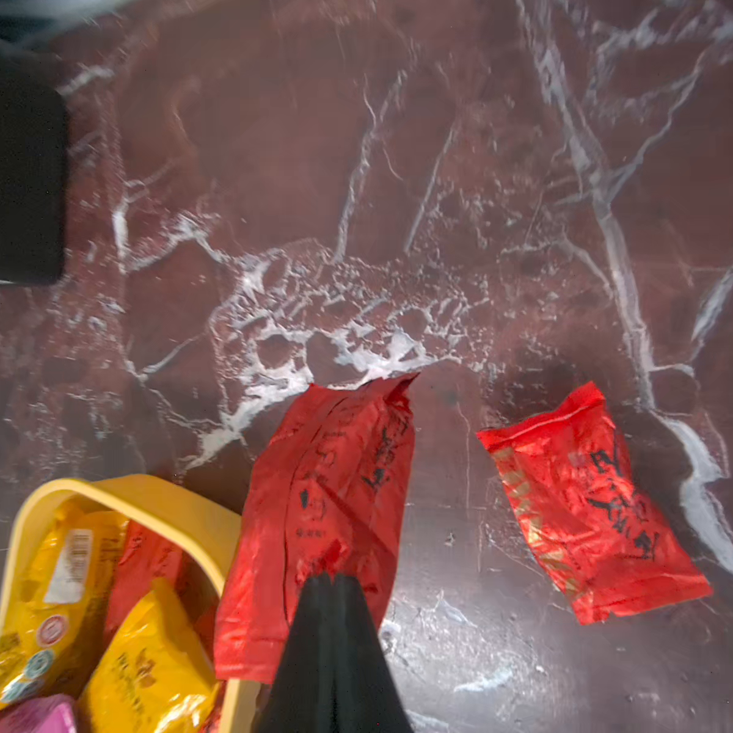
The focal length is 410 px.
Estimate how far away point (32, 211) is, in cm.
30.0
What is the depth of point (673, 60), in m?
0.191
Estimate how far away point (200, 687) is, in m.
0.183
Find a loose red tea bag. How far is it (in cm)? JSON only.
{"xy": [589, 501], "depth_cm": 17.0}
